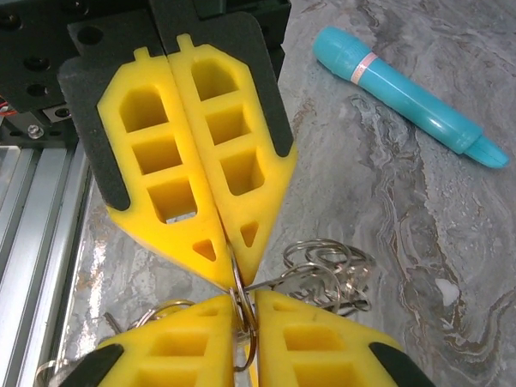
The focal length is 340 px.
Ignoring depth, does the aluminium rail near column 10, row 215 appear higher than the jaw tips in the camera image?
yes

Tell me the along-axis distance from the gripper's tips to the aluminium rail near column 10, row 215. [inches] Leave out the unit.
6.6

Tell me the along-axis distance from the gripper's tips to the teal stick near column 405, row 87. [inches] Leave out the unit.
11.4

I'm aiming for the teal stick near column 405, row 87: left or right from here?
right

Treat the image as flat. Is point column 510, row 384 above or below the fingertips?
below

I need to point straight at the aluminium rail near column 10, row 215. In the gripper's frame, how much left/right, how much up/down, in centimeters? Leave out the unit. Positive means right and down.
(-19.2, 7.0)

